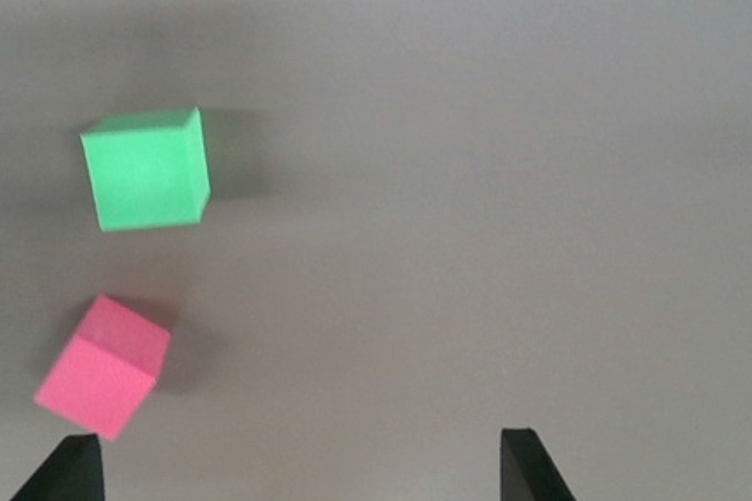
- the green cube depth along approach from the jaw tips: 9.8 inches
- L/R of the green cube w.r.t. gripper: left
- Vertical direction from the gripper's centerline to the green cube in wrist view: up
